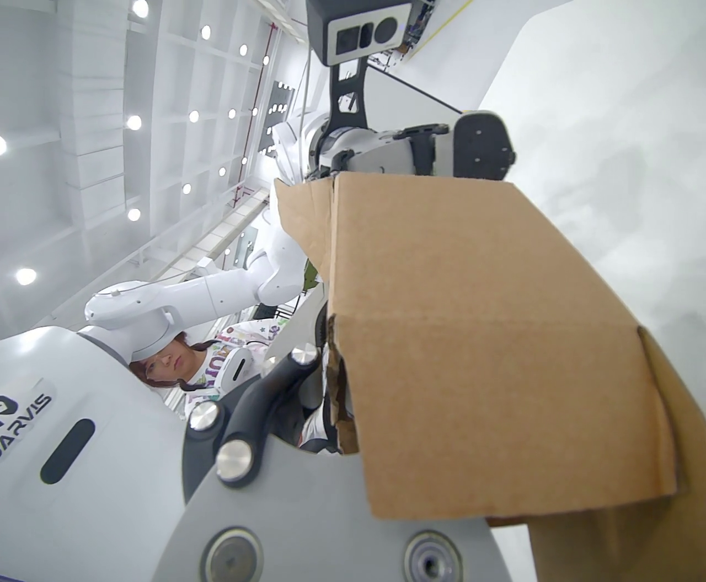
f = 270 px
Input: Check whether the distance from the camera to point (414, 140) is below 8.3 centimeters.
Output: no
Input: As seen in the photo, which lies farther from the camera: point (121, 212) or point (379, 97)?
Output: point (121, 212)
Input: Verify: point (388, 251) has smaller depth from the camera than point (105, 271).
Output: yes
Input: For this image, determine the depth of point (547, 201). [centimeters] Just the number.
Output: 26
